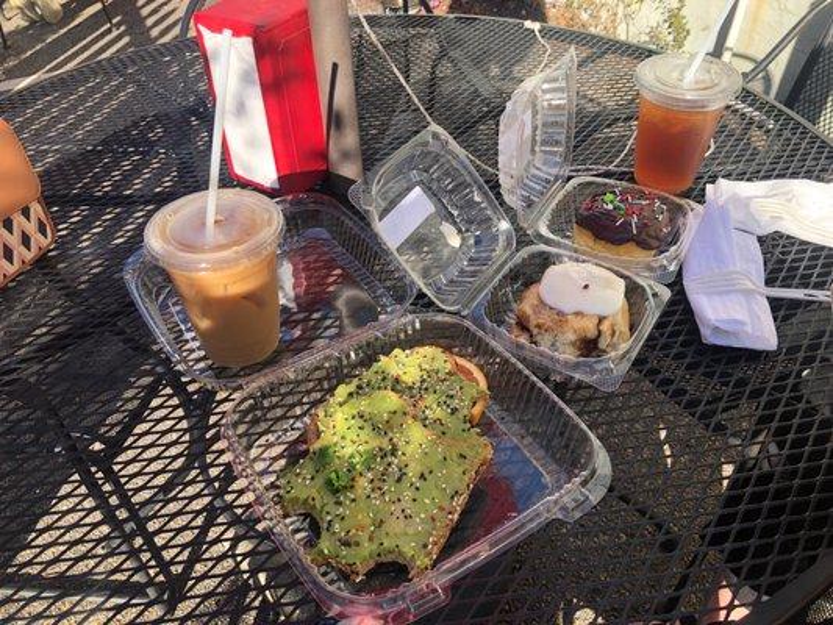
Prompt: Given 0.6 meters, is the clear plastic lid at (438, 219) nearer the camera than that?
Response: nope

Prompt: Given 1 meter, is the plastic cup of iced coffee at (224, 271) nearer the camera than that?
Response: yep

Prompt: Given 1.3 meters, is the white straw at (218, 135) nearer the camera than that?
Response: yep

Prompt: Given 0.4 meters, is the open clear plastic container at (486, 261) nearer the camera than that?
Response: nope

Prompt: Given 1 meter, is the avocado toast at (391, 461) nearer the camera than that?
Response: yep

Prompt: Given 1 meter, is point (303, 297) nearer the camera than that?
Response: yep

